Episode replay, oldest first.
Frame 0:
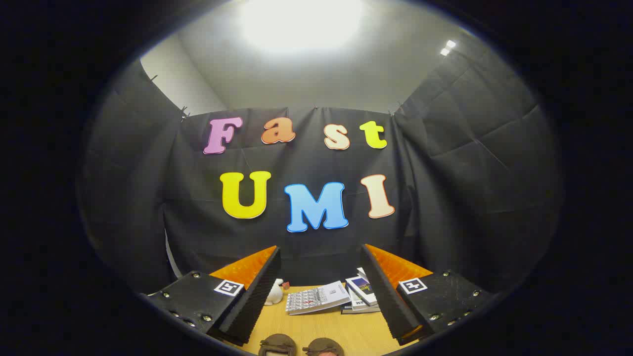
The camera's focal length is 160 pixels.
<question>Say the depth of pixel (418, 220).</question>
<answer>31.0 in.</answer>
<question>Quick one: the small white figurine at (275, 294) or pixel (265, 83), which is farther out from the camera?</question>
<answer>Pixel (265, 83).</answer>
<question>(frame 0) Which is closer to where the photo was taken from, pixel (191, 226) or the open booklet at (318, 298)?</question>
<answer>The open booklet at (318, 298).</answer>
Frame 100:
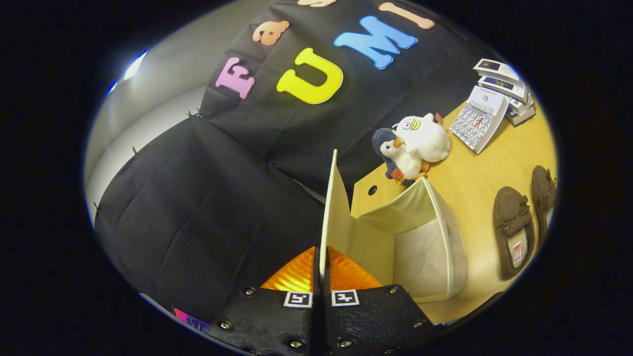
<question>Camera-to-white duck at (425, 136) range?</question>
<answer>15.5 in.</answer>
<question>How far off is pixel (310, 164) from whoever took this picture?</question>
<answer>37.7 in.</answer>
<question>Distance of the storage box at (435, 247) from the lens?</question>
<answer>11.0 in.</answer>
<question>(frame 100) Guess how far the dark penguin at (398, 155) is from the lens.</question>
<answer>17.7 in.</answer>
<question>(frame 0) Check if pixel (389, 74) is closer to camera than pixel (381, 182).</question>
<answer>No.</answer>
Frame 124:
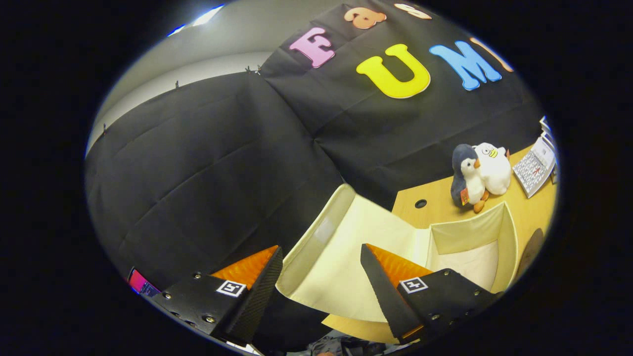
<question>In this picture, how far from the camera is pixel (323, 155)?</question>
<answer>35.0 in.</answer>
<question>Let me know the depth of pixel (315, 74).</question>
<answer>26.8 in.</answer>
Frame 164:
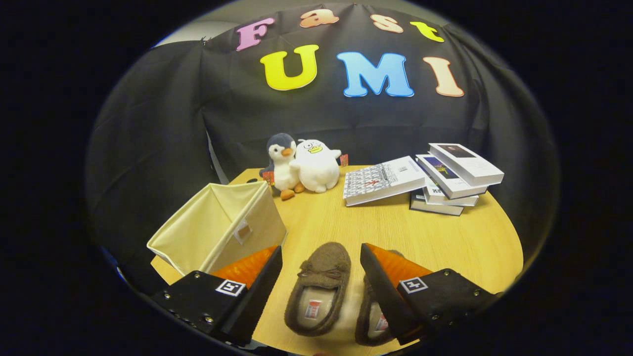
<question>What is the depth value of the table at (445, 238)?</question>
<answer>11.1 in.</answer>
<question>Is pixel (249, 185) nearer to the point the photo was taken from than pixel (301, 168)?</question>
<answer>Yes.</answer>
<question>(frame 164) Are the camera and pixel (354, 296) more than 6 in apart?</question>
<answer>Yes.</answer>
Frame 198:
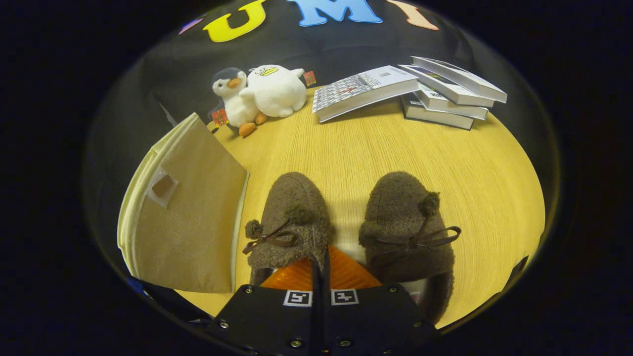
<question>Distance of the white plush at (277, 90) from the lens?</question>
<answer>12.8 in.</answer>
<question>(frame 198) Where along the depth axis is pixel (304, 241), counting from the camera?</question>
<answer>4.6 in.</answer>
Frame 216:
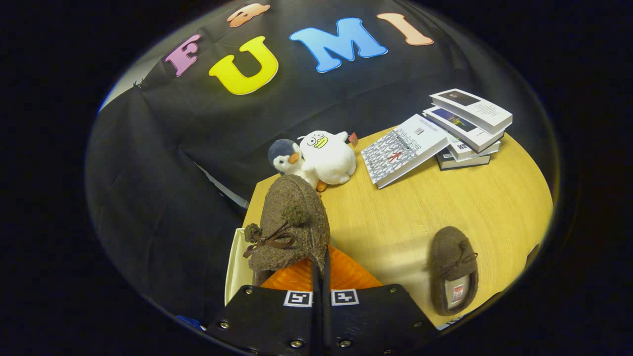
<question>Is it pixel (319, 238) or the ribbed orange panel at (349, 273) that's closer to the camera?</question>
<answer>The ribbed orange panel at (349, 273).</answer>
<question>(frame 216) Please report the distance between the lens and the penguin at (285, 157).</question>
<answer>17.0 in.</answer>
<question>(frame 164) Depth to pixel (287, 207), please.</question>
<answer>19.6 in.</answer>
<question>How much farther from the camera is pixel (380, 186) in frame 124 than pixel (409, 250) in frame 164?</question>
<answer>23.6 in.</answer>
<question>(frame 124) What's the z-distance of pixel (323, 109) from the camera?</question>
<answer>31.1 in.</answer>
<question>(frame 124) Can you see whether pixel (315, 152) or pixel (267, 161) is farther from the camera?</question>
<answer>Pixel (315, 152).</answer>
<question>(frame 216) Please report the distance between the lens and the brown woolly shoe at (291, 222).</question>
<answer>5.1 in.</answer>
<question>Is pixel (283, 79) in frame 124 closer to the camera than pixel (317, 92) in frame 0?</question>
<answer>Yes.</answer>
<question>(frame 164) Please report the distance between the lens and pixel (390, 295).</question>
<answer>2.6 in.</answer>
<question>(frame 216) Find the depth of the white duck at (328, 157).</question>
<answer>17.8 in.</answer>
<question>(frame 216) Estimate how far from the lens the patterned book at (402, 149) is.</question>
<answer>15.4 in.</answer>
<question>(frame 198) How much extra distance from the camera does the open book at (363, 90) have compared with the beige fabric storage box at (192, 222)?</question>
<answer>4.8 in.</answer>
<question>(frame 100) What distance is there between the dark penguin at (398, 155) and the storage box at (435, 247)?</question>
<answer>12.5 in.</answer>
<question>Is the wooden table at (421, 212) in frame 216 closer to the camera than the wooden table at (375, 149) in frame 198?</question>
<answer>No.</answer>
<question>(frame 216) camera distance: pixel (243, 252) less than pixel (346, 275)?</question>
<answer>No.</answer>
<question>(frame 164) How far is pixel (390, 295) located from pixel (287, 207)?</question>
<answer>17.9 in.</answer>
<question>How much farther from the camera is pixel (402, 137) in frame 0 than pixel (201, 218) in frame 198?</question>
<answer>33.2 in.</answer>
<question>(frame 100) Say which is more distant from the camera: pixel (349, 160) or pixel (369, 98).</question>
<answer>Pixel (349, 160).</answer>
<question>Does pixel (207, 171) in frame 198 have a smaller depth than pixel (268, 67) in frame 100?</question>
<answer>Yes.</answer>
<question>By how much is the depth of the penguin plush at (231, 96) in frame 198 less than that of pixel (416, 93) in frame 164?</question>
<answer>9.2 in.</answer>
